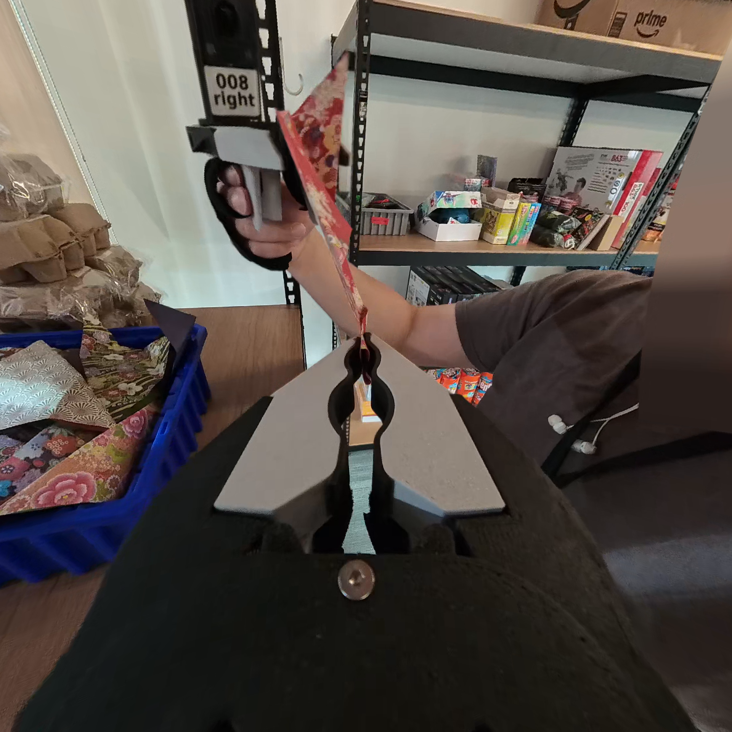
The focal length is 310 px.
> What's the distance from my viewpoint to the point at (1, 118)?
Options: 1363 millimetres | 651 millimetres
651 millimetres
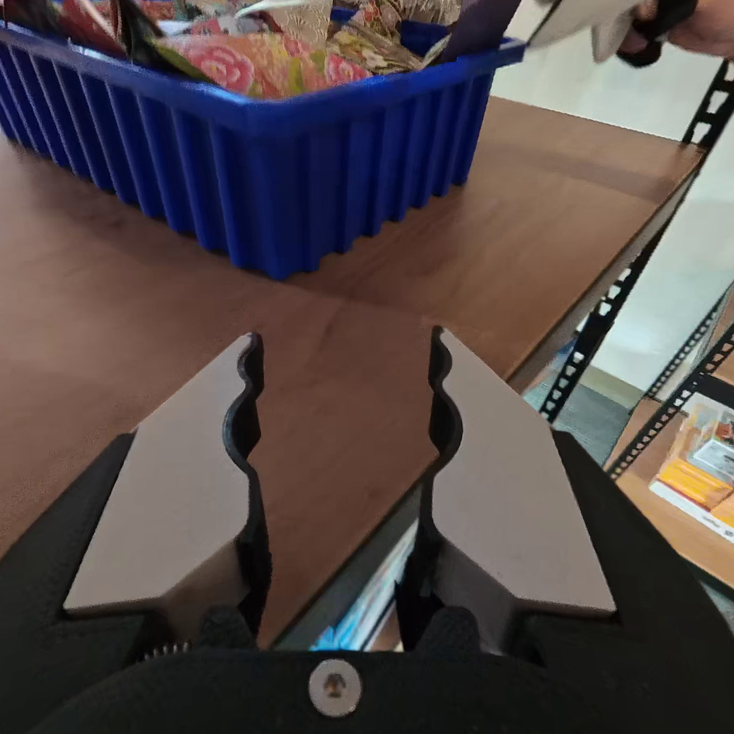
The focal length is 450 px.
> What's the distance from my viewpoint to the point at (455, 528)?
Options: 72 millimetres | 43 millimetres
72 millimetres
